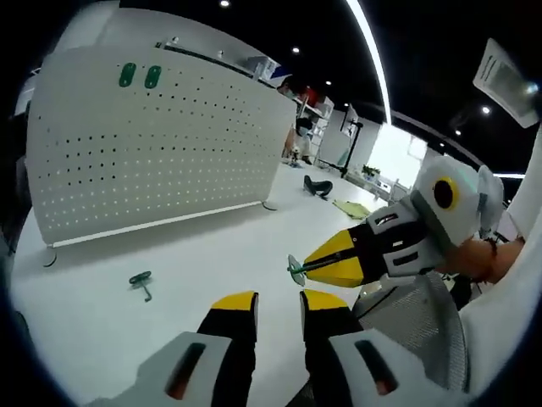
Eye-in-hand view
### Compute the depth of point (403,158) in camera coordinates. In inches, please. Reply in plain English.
Point (403,158) appears at a camera distance of 174.1 inches.

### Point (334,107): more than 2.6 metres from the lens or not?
yep

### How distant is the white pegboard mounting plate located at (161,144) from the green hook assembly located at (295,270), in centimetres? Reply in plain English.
Straight-line distance, the green hook assembly located at (295,270) to the white pegboard mounting plate located at (161,144): 32.7 centimetres.

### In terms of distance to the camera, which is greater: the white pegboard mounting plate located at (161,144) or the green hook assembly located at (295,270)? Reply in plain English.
Of the two, the white pegboard mounting plate located at (161,144) and the green hook assembly located at (295,270), the farther is the white pegboard mounting plate.

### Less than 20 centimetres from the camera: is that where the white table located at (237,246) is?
nope

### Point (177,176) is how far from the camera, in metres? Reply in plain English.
Seen from the camera, point (177,176) lies at a depth of 0.347 metres.

